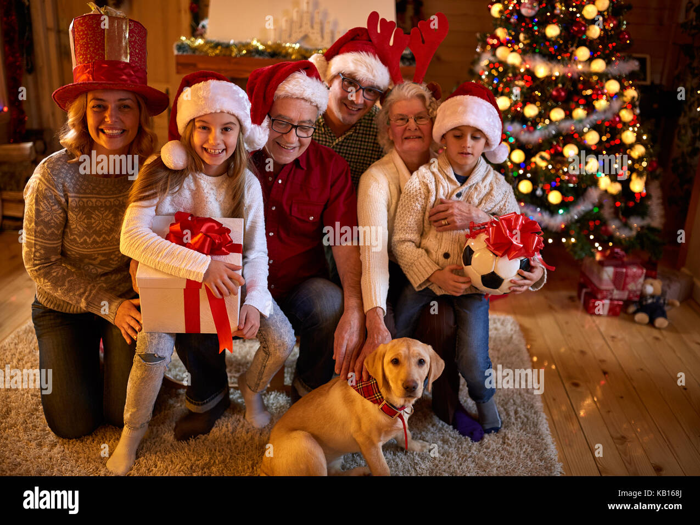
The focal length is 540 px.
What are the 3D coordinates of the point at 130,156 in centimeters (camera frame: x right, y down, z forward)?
(-72, -35, 178)

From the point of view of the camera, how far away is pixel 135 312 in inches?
66.3

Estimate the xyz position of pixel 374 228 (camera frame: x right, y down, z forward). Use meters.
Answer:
(0.09, -0.12, 1.89)

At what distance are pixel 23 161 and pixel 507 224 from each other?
339 centimetres

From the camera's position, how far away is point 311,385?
6.45 feet

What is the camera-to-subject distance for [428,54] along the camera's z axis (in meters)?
2.26

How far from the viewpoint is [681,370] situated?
2431 mm

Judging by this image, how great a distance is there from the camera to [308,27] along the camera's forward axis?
3.91 m

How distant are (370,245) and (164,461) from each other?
3.22 feet

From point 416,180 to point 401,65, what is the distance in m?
2.25

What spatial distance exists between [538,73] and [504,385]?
1691mm

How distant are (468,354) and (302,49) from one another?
2681mm

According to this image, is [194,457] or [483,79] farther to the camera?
[483,79]

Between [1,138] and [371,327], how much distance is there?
356cm

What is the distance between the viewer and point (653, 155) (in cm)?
297

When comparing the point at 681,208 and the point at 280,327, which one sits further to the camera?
the point at 681,208

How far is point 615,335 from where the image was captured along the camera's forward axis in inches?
108

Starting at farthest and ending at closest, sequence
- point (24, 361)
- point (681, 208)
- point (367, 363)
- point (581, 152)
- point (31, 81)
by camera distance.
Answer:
1. point (31, 81)
2. point (681, 208)
3. point (581, 152)
4. point (24, 361)
5. point (367, 363)

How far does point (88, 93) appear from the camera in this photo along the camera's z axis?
1.71 metres

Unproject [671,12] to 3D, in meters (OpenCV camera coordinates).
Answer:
(2.22, -1.73, 3.74)

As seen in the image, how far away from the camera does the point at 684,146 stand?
348 centimetres

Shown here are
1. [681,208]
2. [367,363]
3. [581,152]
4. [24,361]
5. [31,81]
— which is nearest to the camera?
[367,363]

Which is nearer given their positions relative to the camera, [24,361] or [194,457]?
[194,457]
